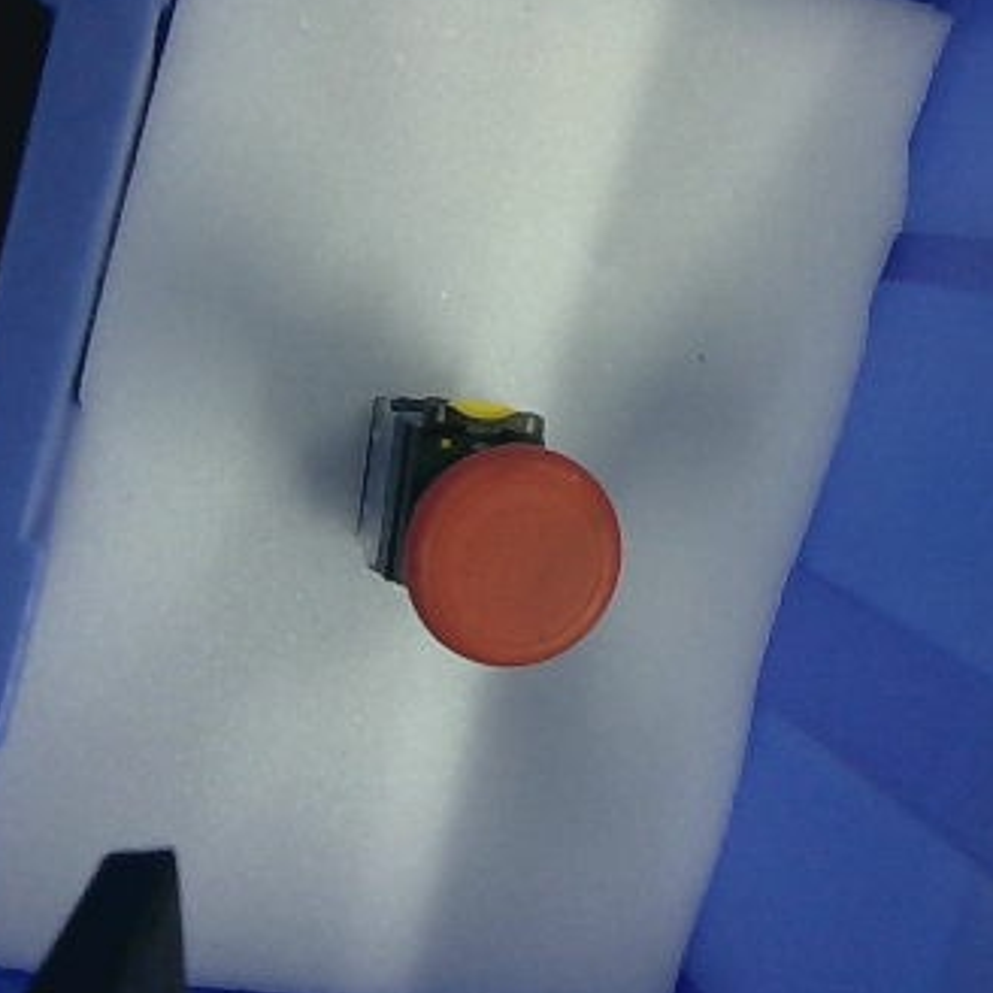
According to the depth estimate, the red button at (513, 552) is 23.9 cm from the camera.
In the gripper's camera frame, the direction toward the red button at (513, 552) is up.
